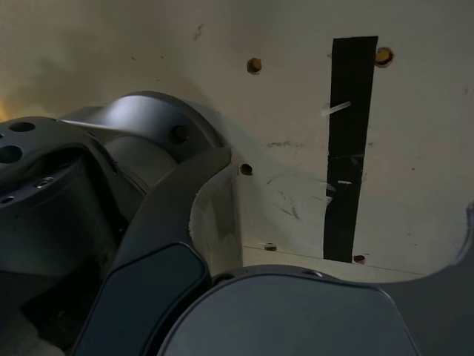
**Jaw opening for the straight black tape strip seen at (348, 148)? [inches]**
0.8 inches

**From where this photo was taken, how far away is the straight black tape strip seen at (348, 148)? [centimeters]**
16.9 centimeters

